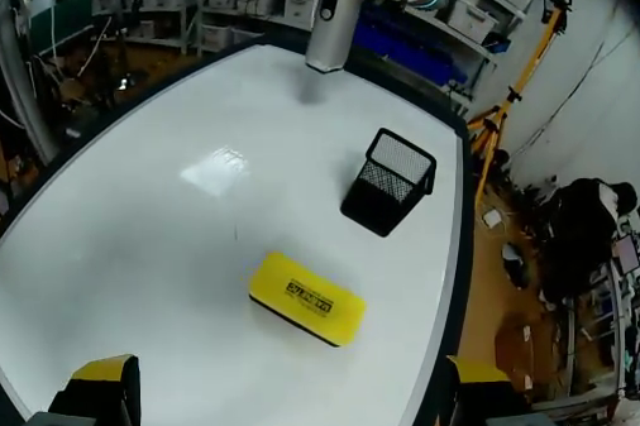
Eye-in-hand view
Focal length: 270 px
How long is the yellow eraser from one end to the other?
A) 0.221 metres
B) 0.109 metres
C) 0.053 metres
B)
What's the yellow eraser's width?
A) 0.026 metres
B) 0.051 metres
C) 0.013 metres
B)
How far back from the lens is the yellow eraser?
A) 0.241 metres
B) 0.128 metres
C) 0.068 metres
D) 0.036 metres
A)
